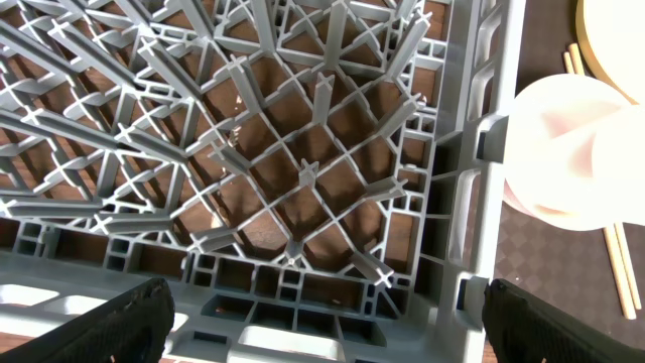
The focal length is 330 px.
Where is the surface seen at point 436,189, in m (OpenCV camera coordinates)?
(0.090, 0.005, 0.265)

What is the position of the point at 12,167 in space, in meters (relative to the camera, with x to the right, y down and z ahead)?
(-0.245, -0.011, 0.254)

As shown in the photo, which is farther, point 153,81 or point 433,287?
point 153,81

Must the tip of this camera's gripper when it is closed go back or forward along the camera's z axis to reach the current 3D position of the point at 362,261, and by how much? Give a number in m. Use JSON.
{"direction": "forward", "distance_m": 0.155}

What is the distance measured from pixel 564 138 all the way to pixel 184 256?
29.7 centimetres

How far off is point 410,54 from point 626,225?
25.0 cm

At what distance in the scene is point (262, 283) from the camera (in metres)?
0.26

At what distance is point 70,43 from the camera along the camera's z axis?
0.669ft

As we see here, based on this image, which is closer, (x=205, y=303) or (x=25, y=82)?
(x=205, y=303)

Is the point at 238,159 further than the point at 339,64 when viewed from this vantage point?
No

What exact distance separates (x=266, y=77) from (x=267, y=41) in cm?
3.0

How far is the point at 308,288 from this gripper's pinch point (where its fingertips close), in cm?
18.0

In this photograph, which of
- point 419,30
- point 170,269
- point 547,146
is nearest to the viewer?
point 419,30

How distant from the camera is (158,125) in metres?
0.27

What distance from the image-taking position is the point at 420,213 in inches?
10.55

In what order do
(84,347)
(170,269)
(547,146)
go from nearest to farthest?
(84,347)
(547,146)
(170,269)

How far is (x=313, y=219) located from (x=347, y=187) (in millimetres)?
39

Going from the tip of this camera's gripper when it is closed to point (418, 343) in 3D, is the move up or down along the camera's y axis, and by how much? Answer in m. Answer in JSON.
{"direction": "down", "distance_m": 0.074}

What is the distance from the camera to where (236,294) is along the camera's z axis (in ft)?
0.82

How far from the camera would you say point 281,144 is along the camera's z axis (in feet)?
0.89

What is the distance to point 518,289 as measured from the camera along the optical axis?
3.26 inches

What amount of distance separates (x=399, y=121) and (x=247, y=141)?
0.418ft

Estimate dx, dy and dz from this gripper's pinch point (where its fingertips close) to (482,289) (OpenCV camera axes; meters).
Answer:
(0.089, 0.027, 0.088)

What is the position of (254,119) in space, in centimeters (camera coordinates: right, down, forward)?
(-6.0, -5.3, 27.8)

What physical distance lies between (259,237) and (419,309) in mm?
137

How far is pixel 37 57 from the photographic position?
242 millimetres

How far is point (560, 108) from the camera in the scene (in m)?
0.25
